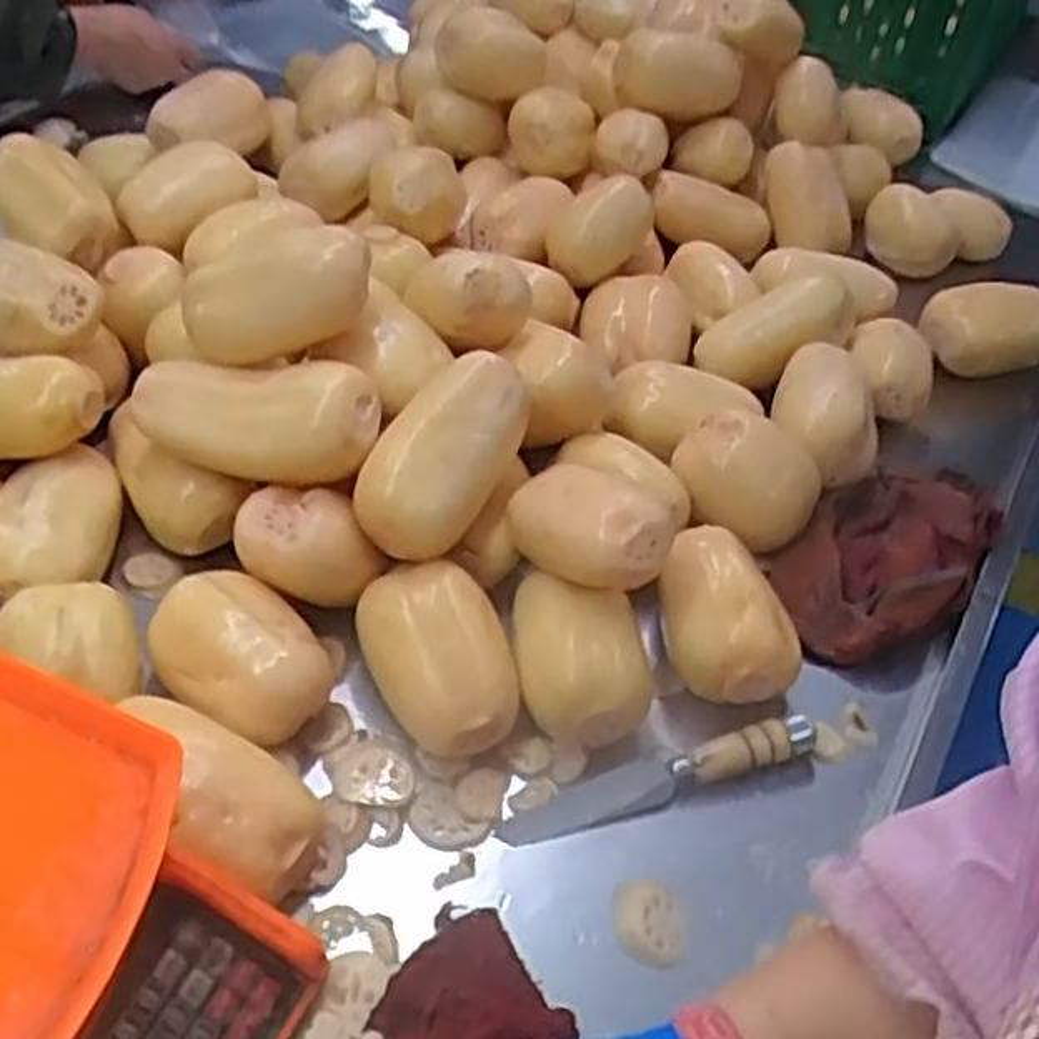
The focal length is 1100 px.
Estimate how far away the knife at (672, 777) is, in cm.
68.0
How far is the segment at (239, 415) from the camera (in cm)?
71.1
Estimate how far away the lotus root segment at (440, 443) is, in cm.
70.9
